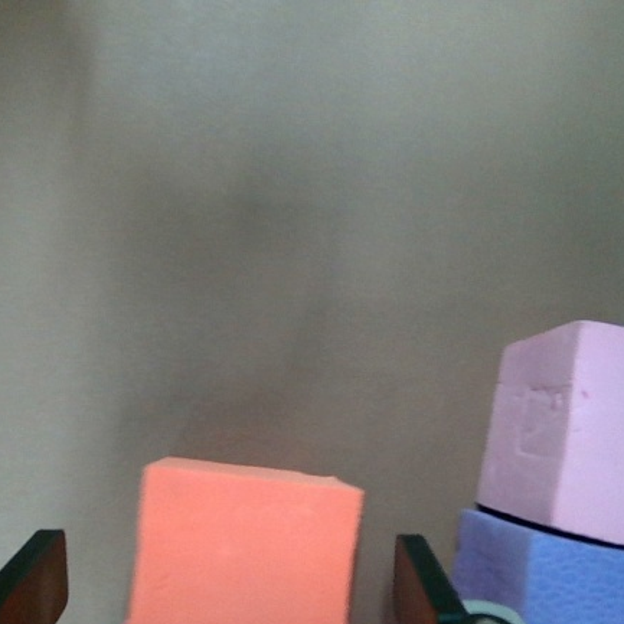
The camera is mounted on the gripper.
Operator: Moving the pink block near (x=605, y=440) away from the photo's centre by pushing: which side is the pusher on, right or left?
Robot: Left
Operator: In the camera's view, which way, right or left, should the pink block near (x=605, y=440) be pushed to move it away from the gripper?
Robot: Right
Operator: When handing tools across in bottom-to-top image order, which of the pink block near (x=605, y=440) or the orange block near (x=244, y=546) passes over last?
Robot: The pink block
Operator: Plotting raw top-origin pixel (x, y) centers on a standard y-up chart, which point sits nearer the chart's top, the orange block near (x=244, y=546) or the pink block near (x=605, y=440)?
Robot: The orange block
